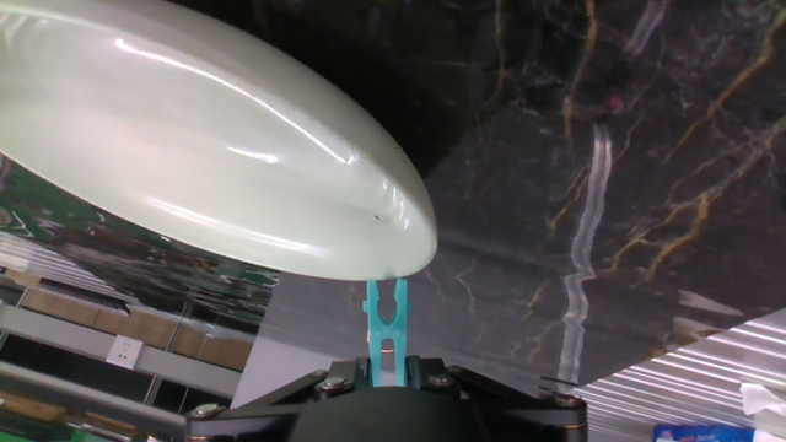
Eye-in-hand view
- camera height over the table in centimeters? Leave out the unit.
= 10.4
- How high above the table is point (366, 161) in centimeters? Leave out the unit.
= 3.3
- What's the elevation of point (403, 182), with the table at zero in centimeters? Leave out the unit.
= 2.9
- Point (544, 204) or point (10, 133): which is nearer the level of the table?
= point (544, 204)
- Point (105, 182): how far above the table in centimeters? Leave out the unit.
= 2.1
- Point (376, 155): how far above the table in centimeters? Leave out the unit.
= 2.9
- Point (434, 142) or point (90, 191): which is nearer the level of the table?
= point (434, 142)
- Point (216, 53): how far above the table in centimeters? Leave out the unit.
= 2.9
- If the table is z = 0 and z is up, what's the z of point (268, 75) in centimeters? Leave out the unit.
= 2.7
